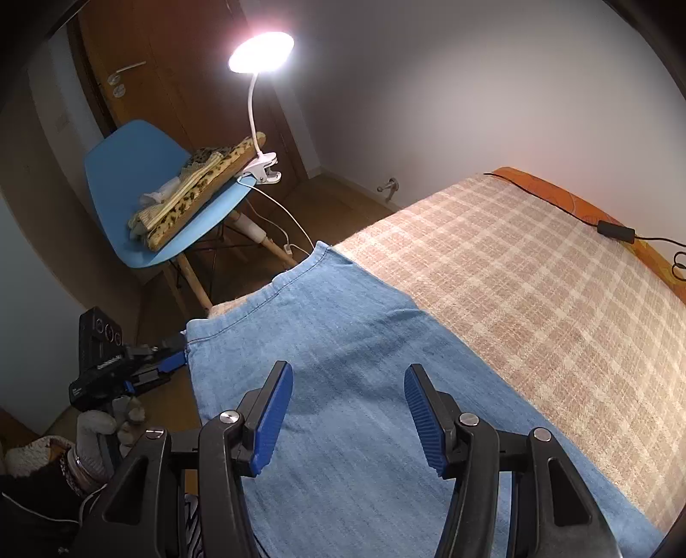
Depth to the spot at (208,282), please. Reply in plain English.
I'd estimate 97.3 centimetres.
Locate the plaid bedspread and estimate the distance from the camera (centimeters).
(536,275), 24.5 centimetres
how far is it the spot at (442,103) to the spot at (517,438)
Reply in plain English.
Somewhere around 63.1 centimetres.
